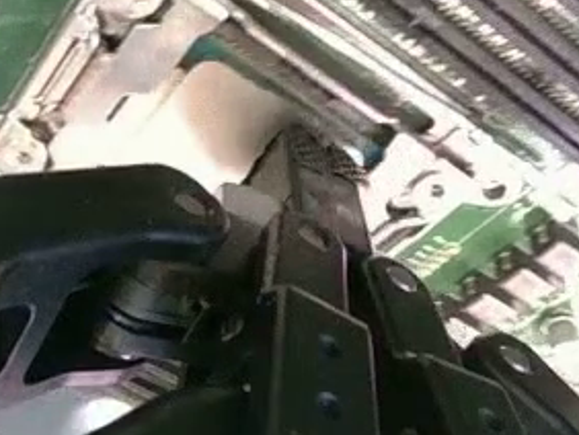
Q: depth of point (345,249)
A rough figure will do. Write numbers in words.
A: one hundred thirty-one millimetres
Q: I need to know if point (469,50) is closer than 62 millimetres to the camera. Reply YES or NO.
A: NO
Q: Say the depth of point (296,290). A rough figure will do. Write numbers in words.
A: ninety-nine millimetres
